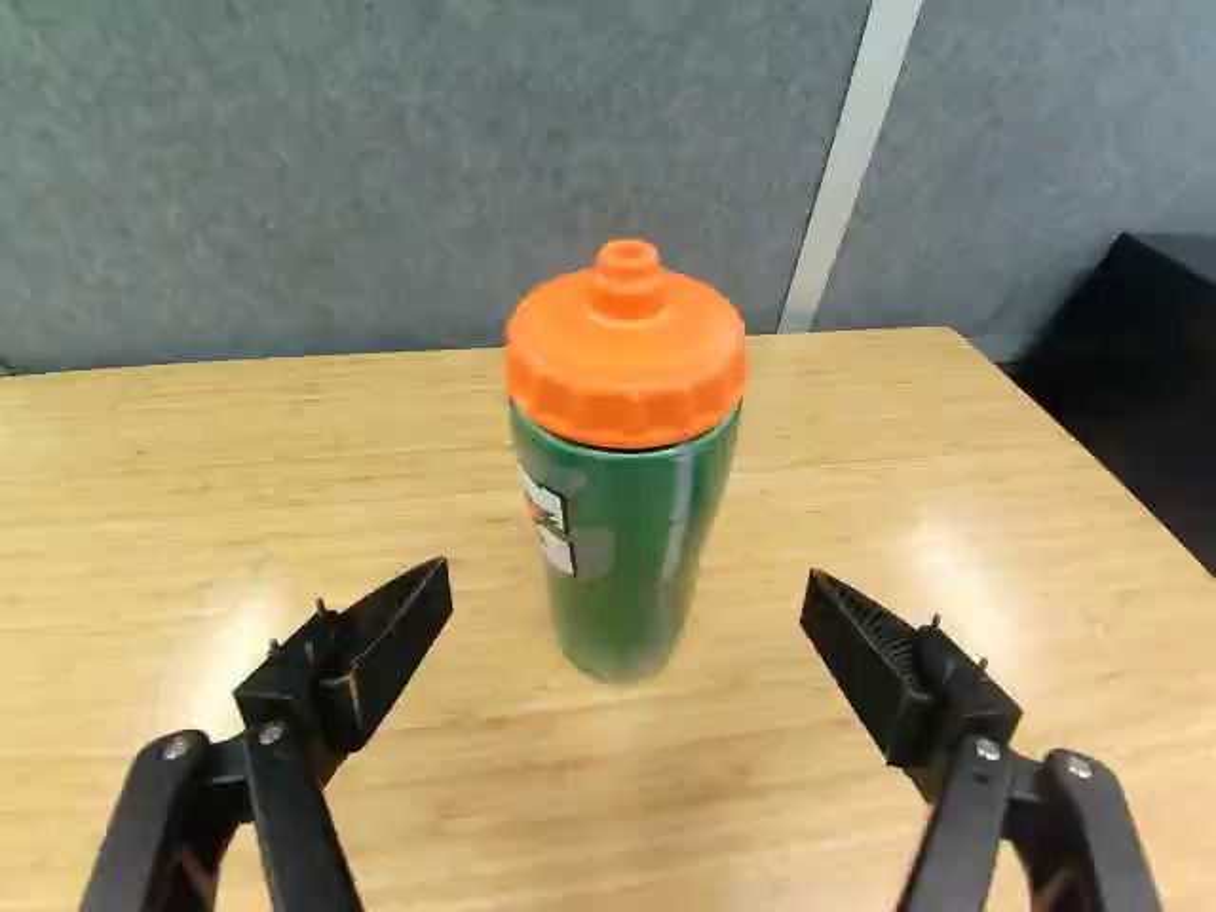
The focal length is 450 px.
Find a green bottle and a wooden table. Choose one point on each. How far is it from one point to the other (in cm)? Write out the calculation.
Green bottle: pixel (626, 551), depth ≈ 14.3 cm
Wooden table: pixel (247, 475), depth ≈ 33.8 cm
Gap in the image plane ≈ 28.8 cm
Depth gap = 33.8 - 14.3 = 19.5 cm
Straight-line distance = sqrt(gap in the image plane^2 + depth gap^2) = sqrt(28.8^2 + 19.5^2) = 34.8 cm
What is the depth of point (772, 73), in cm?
35.6
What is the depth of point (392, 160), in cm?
36.3
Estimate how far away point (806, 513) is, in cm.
33.3
